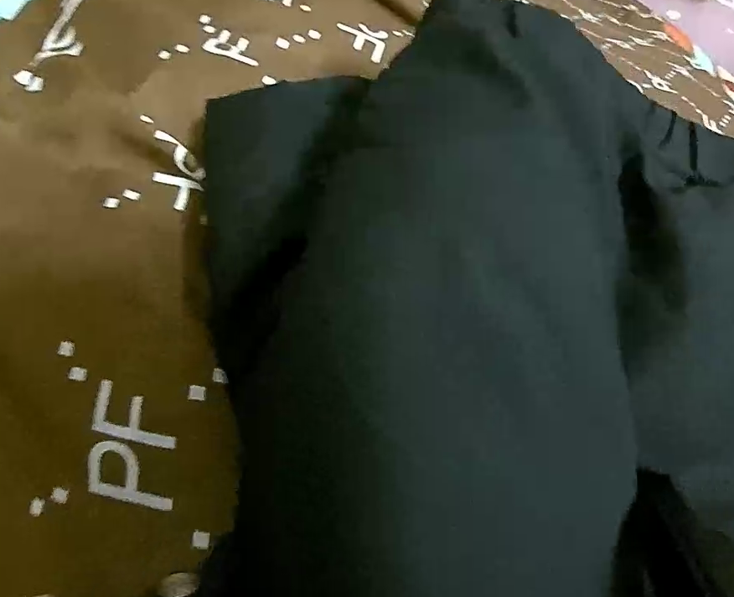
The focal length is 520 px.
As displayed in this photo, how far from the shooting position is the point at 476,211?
0.345 ft

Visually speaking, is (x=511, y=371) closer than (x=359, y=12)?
Yes

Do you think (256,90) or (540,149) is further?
(256,90)

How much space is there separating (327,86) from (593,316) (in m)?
0.12

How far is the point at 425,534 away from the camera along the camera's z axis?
0.241ft

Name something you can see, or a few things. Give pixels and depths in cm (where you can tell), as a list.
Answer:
- brown patterned bedspread (8, 302)
- large black garment (469, 302): 9.6 cm

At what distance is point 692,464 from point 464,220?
82mm

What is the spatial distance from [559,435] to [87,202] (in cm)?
16.1

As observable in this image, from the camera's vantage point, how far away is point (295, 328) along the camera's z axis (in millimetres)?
101

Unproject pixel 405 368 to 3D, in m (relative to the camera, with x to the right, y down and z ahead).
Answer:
(0.006, 0.012, 0.088)

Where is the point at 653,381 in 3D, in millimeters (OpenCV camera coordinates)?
(68, 19, 107)

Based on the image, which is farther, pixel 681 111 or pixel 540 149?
pixel 681 111

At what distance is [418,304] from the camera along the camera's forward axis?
94mm

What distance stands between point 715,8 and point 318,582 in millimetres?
1251

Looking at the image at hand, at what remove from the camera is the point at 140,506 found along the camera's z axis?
0.12 meters

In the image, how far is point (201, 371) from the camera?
139 mm

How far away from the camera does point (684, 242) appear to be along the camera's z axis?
11.8 centimetres

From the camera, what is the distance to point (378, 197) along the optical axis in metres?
0.11
